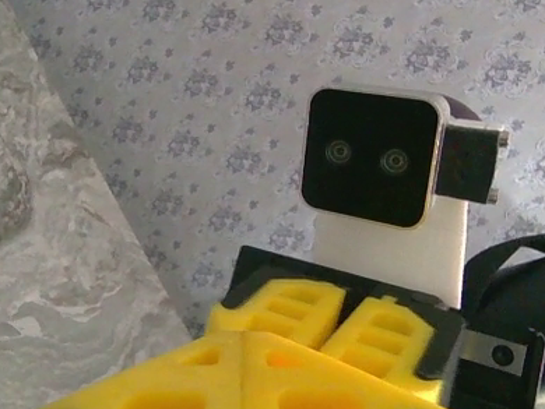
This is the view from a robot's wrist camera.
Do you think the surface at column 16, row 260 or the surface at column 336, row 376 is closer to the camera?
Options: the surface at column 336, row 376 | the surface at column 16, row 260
the surface at column 336, row 376
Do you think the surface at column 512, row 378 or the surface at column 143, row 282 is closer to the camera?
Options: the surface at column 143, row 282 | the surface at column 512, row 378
the surface at column 512, row 378
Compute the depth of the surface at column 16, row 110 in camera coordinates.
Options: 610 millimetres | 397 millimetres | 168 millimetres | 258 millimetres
610 millimetres
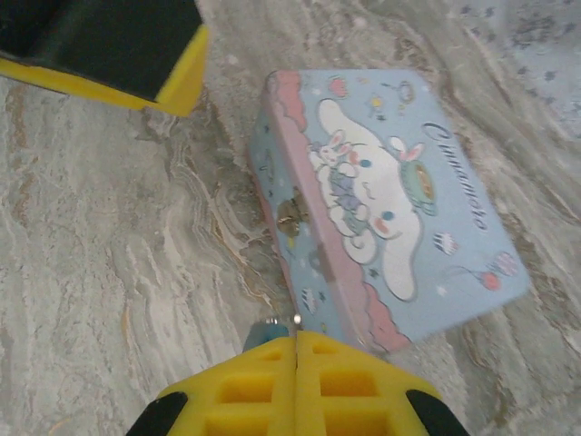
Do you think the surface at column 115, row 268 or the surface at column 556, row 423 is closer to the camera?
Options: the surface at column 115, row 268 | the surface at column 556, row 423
the surface at column 115, row 268
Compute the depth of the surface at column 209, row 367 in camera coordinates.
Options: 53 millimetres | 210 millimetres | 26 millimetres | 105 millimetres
210 millimetres
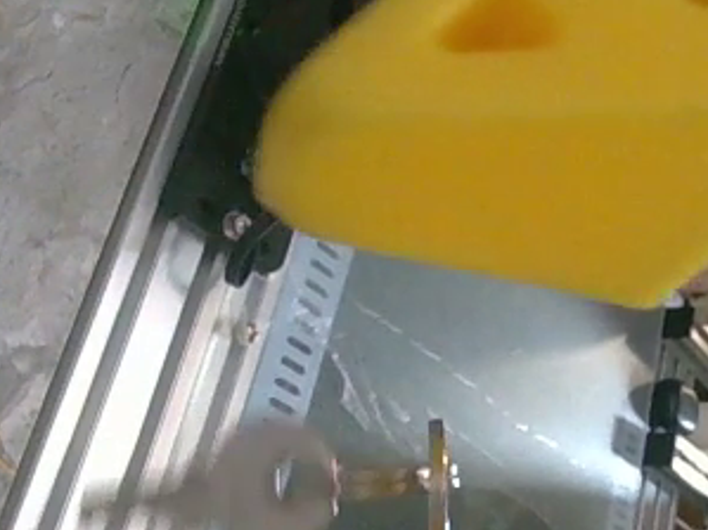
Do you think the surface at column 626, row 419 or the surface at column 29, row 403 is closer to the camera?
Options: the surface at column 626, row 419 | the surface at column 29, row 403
the surface at column 29, row 403
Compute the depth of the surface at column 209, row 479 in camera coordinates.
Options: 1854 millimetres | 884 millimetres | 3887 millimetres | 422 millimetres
422 millimetres
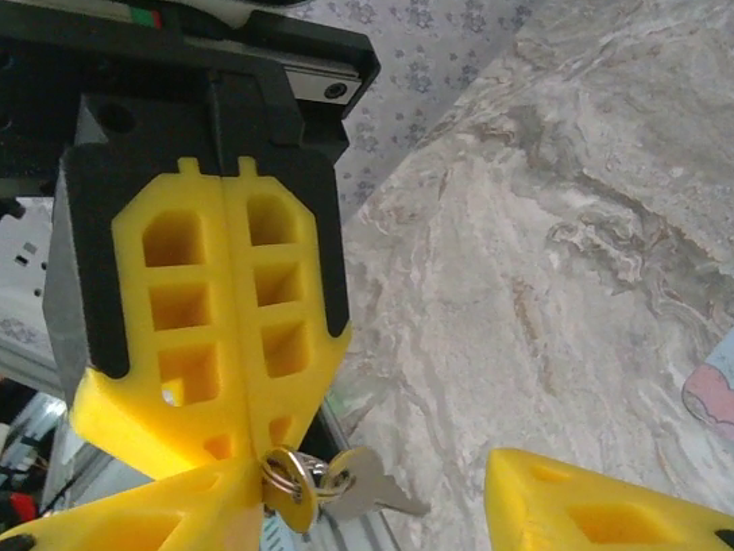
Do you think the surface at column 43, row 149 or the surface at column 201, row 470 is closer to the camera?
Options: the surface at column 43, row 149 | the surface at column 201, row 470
the surface at column 201, row 470
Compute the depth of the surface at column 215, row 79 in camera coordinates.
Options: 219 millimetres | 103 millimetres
103 millimetres
